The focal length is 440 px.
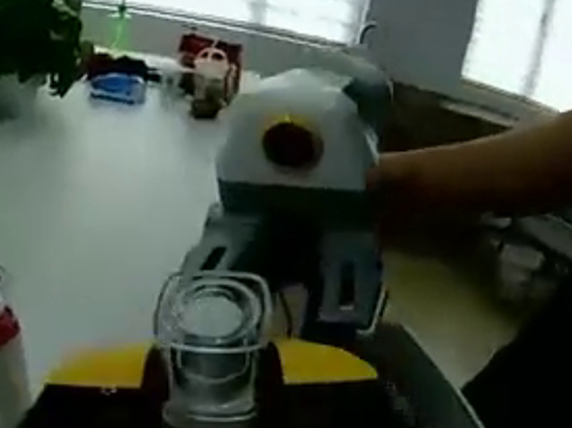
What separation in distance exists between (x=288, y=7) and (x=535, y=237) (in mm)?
1922

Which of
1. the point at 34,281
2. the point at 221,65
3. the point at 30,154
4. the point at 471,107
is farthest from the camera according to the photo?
the point at 471,107

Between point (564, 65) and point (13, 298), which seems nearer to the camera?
point (13, 298)

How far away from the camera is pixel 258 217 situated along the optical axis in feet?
0.71

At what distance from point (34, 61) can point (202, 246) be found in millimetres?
795

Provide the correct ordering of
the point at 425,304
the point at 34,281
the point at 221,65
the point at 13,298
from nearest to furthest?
the point at 13,298, the point at 34,281, the point at 221,65, the point at 425,304

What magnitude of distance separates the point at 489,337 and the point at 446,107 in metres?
1.17

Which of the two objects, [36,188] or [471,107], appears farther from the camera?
[471,107]

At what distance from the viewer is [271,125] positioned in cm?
18.4

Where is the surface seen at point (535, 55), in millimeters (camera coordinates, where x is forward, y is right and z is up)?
(2381, 1668, 921)

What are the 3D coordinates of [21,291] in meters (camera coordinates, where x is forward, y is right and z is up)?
(0.440, -0.299, -0.102)

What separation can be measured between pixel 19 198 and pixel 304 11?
2039 mm

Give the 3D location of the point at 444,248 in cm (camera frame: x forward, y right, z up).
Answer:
(255.0, 96.4, -23.1)

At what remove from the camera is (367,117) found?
0.20 metres

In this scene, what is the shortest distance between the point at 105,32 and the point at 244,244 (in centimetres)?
235.7

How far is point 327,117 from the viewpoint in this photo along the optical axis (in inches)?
7.18

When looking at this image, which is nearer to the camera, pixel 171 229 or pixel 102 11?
pixel 171 229

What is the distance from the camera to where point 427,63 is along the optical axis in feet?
7.70

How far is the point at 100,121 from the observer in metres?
0.96

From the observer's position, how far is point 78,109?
3.252 feet

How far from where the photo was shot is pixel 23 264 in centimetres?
47.7

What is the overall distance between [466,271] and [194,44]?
1914 mm

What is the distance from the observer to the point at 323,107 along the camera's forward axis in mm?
181
